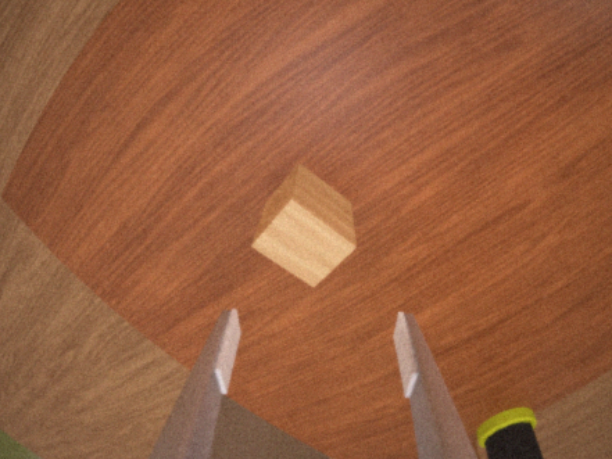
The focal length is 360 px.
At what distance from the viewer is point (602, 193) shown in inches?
9.07

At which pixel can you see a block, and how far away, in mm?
(306, 226), 197 mm

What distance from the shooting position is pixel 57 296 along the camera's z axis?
1.211 m

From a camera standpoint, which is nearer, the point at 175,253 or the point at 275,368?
the point at 175,253

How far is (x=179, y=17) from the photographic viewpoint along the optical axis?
192 mm

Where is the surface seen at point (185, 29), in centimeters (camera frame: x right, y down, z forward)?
(-7.7, -12.8, 19.6)

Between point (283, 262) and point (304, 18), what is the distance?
0.489 feet

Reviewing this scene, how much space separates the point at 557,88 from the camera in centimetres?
19.6

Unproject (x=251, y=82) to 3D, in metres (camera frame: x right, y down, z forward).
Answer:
(-0.035, -0.094, 0.214)

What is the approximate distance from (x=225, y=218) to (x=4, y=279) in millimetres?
1616

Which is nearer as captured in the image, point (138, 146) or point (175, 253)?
point (138, 146)

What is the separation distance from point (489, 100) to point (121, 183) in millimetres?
275

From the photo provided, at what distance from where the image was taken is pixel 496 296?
0.289 meters

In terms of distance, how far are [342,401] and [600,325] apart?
0.320 meters

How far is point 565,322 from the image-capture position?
304 millimetres

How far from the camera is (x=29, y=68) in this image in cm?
76.5

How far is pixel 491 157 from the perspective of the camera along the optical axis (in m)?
0.227
